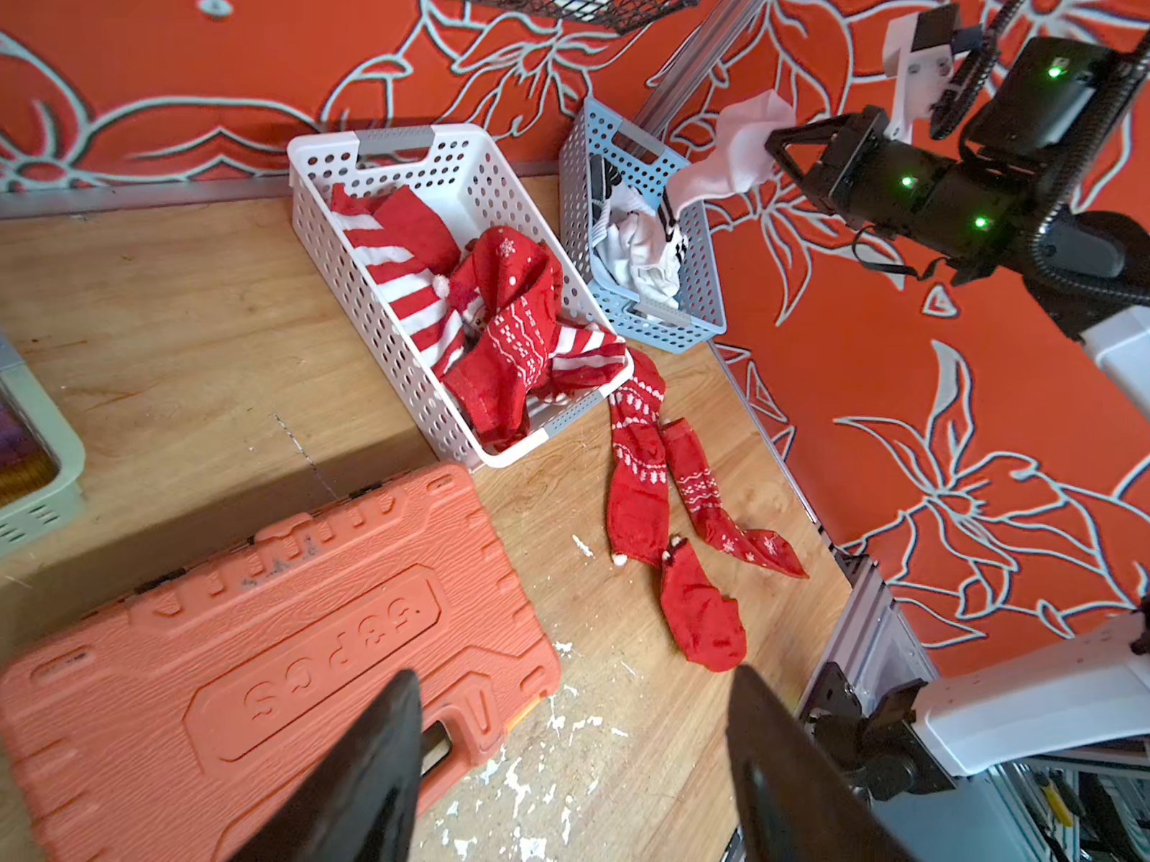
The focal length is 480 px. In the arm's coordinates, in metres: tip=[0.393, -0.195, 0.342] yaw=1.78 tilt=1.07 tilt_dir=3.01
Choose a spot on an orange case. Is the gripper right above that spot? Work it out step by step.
Orange case: at (168, 716)
Spot straight below the gripper: (344, 698)
Offset right in the image ≈ -0.083 m
Offset up in the image ≈ -0.008 m
Image right, in the arm's axes = (cos(yaw), sin(yaw)) = (cos(1.78), sin(1.78)) = (-0.208, 0.978)
Image up, in the arm's axes = (-sin(yaw), cos(yaw)) = (-0.978, -0.208)
Move = offset right · image right + offset up · image up = -0.083 · (-0.208, 0.978) + (-0.008) · (-0.978, -0.208) = (0.025, -0.080) m
Target = tip + move = (0.393, -0.195) + (0.025, -0.080) = (0.418, -0.275) m
Distance to move = √(0.025² + (-0.080)²) = 0.084 m
Lined up (within 0.02 m)? 0.084 ≥ 0.02, so no
